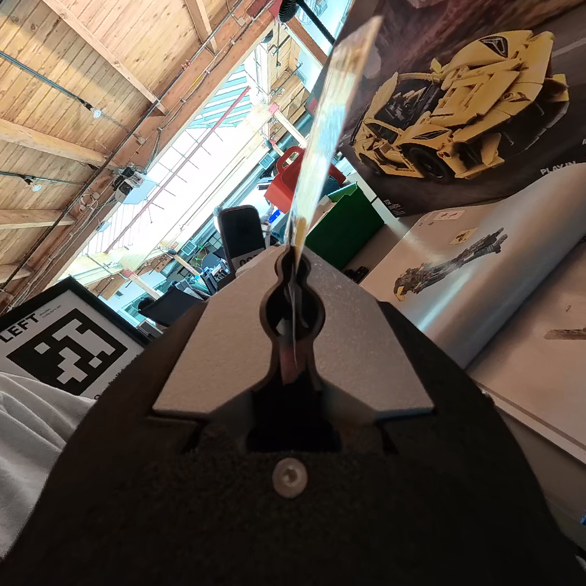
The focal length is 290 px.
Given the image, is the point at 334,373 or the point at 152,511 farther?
the point at 334,373

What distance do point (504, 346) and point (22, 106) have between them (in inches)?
179.76

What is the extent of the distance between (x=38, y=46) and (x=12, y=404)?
155.96 inches

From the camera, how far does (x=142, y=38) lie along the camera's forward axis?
3.476 m

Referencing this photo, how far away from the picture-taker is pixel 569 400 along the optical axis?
0.509 feet

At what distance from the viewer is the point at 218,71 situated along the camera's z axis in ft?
15.028

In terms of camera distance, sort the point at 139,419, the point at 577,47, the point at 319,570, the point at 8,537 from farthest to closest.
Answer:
the point at 8,537 > the point at 577,47 > the point at 139,419 > the point at 319,570

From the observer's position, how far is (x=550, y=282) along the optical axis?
0.207 meters

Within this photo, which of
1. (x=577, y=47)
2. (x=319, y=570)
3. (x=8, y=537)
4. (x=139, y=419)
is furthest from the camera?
(x=8, y=537)

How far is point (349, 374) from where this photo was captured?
73 mm

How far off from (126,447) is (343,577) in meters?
0.044

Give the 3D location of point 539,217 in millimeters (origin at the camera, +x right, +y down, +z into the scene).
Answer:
(189, -59, 216)

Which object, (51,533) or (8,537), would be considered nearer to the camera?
(51,533)

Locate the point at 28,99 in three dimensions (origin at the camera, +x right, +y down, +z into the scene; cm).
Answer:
(-277.3, -204.6, 298.9)

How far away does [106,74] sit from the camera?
3.493 metres

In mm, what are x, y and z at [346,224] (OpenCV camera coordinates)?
(107, -137, 560)

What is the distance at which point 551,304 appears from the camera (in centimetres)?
19.6

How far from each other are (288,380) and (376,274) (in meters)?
0.274

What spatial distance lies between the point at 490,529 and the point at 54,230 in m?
6.298

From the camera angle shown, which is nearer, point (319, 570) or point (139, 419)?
point (319, 570)

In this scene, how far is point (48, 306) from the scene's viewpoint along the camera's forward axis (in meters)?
0.658

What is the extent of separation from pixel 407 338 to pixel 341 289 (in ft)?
0.093

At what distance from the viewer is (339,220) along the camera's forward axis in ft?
1.817
